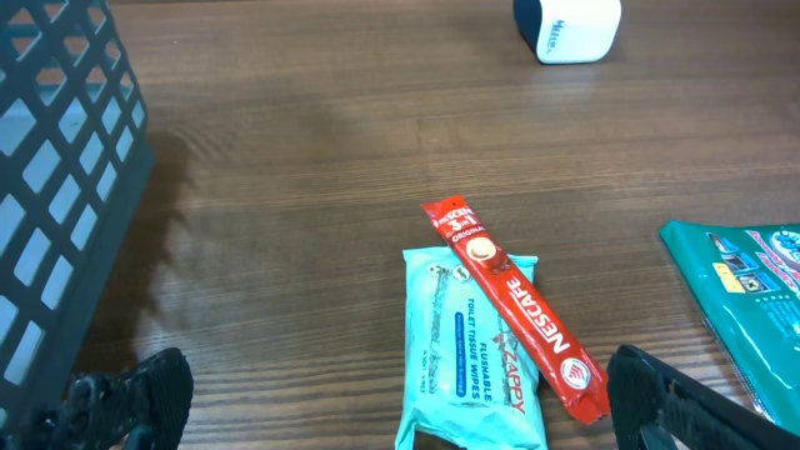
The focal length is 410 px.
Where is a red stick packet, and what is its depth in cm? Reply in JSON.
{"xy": [576, 375], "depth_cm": 19.8}
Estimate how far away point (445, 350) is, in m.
0.206
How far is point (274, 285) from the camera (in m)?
0.264
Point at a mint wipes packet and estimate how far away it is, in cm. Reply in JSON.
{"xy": [470, 401], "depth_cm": 18.9}
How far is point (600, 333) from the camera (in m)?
0.251
